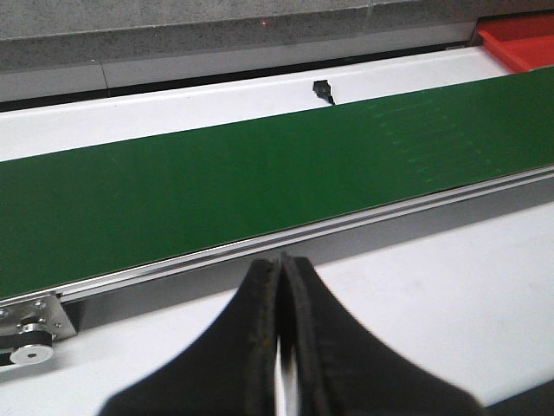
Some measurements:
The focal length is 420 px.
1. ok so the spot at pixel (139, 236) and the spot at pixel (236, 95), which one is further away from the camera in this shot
In this photo, of the spot at pixel (139, 236) and the spot at pixel (236, 95), the more distant one is the spot at pixel (236, 95).
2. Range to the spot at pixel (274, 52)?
In this image, the depth of the spot at pixel (274, 52) is roughly 0.613 meters.
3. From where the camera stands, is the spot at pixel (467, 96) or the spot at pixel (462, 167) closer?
Between the spot at pixel (467, 96) and the spot at pixel (462, 167), the one that comes first in depth is the spot at pixel (462, 167).
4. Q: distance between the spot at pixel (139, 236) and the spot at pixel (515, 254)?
The segment joining the spot at pixel (139, 236) and the spot at pixel (515, 254) has a length of 0.363 meters.
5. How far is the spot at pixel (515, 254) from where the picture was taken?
The distance from the camera to the spot at pixel (515, 254) comes out to 0.432 meters.
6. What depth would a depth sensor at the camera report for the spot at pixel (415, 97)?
The spot at pixel (415, 97) has a depth from the camera of 0.492 meters.
